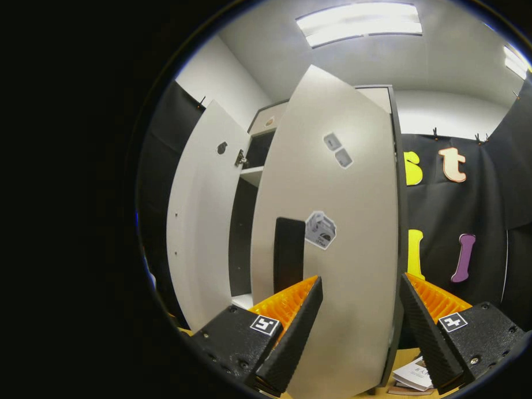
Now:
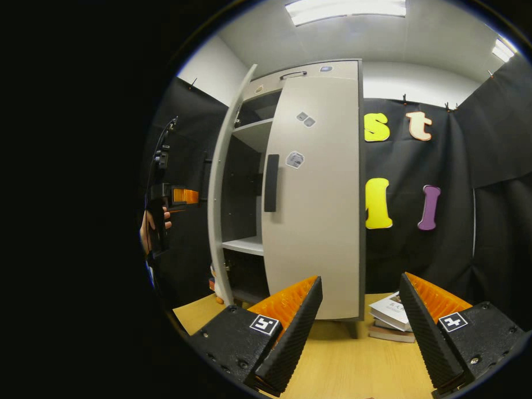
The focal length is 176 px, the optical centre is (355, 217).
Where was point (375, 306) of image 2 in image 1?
[399, 372]
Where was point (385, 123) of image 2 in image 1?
[417, 164]
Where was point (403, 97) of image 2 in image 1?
[434, 131]
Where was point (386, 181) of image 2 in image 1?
[420, 233]
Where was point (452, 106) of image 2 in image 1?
[482, 138]
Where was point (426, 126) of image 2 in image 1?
[460, 164]
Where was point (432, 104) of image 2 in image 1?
[463, 137]
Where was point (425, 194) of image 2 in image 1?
[461, 244]
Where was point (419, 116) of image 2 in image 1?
[452, 153]
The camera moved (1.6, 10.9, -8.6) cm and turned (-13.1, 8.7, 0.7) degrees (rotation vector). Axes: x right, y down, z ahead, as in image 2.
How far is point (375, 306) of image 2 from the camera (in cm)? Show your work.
In image 1: (399, 372)
Lens distortion: too large to triangulate
Depth: about 45.5 cm
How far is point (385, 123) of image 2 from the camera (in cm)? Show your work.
In image 1: (417, 164)
Lens distortion: too large to triangulate
Depth: about 86.9 cm
